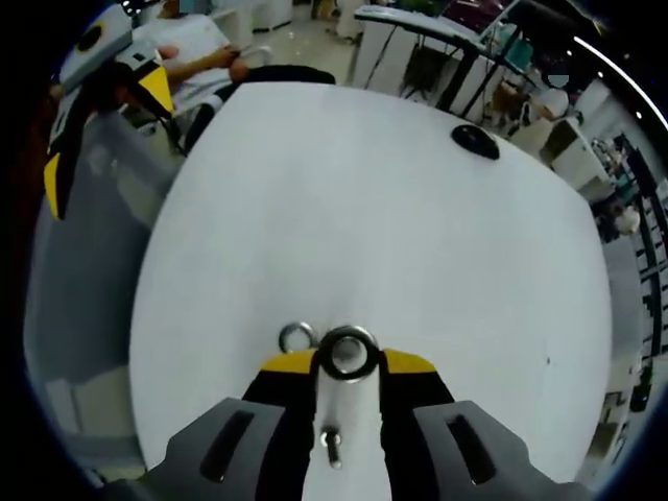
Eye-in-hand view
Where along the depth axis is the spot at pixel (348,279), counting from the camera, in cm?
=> 21.4 centimetres
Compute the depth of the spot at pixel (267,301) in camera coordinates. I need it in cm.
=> 19.7 centimetres
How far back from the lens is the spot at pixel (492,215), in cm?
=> 27.3 centimetres
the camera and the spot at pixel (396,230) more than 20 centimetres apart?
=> yes
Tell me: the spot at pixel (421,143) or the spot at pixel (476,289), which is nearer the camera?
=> the spot at pixel (476,289)
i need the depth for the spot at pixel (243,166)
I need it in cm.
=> 24.7 centimetres
